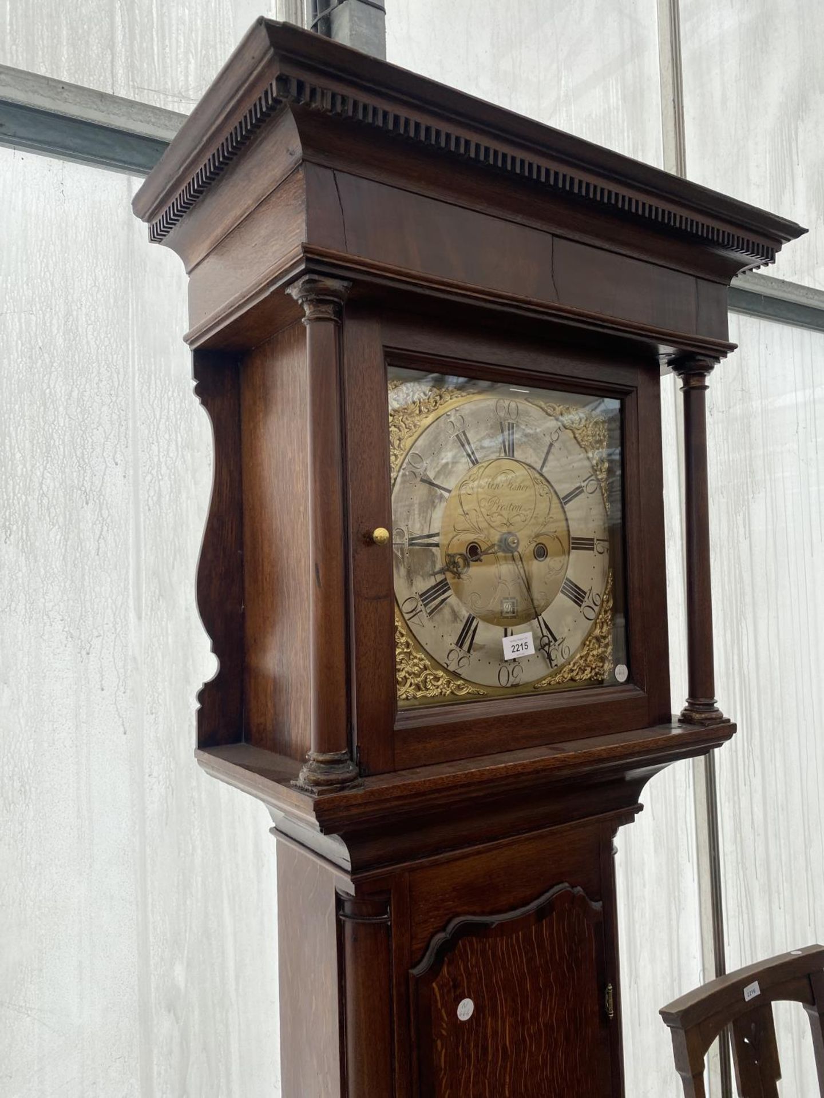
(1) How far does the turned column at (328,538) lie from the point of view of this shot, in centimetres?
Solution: 111.7 centimetres, roughly.
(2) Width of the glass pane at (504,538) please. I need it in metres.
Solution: My estimate is 0.306 metres.
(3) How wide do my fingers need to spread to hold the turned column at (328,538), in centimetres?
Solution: I'd estimate 4.3 centimetres.
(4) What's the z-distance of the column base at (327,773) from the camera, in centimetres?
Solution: Approximately 110.5 centimetres.
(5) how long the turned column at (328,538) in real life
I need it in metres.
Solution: About 0.447 metres, I think.
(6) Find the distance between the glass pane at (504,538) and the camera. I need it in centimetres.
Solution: Its depth is about 126.6 centimetres.
